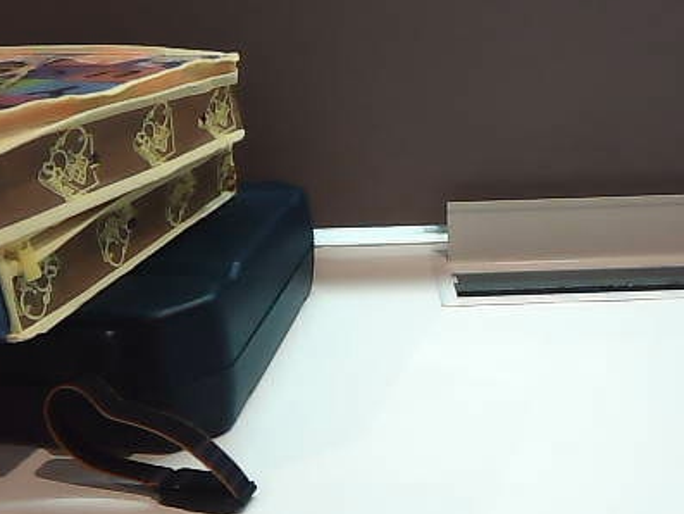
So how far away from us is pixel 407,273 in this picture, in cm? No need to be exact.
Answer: about 70 cm
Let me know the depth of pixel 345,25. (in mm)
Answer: about 694 mm
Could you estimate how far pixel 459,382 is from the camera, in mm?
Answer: about 510 mm
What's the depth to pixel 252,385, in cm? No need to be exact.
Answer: about 50 cm
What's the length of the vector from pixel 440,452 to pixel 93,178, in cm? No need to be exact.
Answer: about 24 cm
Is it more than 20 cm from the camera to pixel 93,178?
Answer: yes
